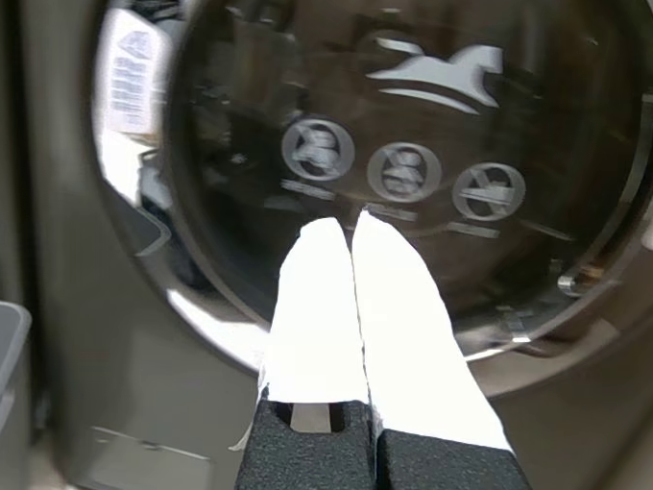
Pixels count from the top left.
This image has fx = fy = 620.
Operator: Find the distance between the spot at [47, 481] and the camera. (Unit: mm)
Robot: That's 780 mm.
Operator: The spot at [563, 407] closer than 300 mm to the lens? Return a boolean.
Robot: false
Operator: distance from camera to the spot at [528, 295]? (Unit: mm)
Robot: The spot at [528, 295] sits about 580 mm away.
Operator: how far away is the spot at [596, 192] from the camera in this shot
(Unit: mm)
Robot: It's roughly 532 mm from the lens.
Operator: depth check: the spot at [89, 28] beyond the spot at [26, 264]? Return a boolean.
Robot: false
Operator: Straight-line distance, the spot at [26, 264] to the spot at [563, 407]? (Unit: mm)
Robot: Around 588 mm, point to point.
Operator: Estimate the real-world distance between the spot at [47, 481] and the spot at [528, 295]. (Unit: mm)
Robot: About 644 mm, straight-line.
